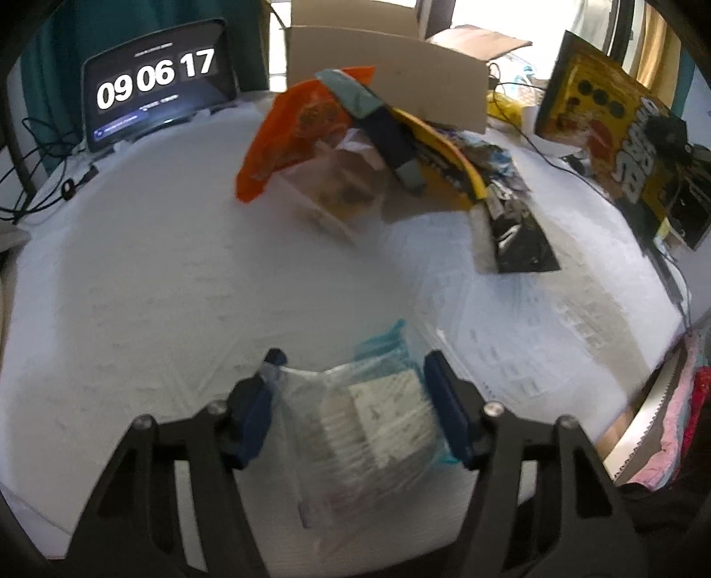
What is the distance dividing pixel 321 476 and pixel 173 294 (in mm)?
127

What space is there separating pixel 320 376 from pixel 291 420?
0.079 ft

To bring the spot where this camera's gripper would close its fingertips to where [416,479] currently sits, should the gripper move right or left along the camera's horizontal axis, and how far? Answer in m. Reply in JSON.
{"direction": "right", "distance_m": 0.029}

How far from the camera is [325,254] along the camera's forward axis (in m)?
0.168

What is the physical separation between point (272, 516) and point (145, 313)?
0.128m

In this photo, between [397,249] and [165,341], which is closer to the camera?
[165,341]

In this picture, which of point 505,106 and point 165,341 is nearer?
point 165,341

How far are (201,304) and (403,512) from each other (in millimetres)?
147

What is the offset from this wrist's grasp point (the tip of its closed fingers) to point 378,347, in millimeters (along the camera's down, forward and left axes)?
(-5, 4, -13)

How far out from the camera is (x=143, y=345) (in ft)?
0.377

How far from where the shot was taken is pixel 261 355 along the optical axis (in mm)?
125

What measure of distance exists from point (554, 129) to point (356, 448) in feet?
0.881

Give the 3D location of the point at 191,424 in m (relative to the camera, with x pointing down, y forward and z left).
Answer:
(0.041, 0.064, 0.048)

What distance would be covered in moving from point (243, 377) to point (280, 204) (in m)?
0.129

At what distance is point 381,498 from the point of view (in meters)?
0.092

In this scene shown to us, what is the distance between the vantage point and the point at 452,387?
88 mm

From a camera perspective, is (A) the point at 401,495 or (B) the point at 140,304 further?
(B) the point at 140,304

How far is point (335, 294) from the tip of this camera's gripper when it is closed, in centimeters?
3.9

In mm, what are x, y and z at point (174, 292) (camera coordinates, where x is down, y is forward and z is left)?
(2, 137, 106)

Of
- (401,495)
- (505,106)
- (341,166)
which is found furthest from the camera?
(505,106)

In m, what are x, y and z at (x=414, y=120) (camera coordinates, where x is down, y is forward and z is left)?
(-0.099, 0.136, -0.036)

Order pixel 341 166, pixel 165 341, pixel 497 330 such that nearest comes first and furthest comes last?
pixel 165 341 < pixel 497 330 < pixel 341 166

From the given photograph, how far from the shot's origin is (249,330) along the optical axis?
0.132 m

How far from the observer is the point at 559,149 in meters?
0.335

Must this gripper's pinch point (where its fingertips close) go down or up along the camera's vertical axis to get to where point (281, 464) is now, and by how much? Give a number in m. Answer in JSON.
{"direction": "down", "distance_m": 0.041}

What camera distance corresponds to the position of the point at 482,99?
275mm

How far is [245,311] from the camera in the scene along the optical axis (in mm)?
138
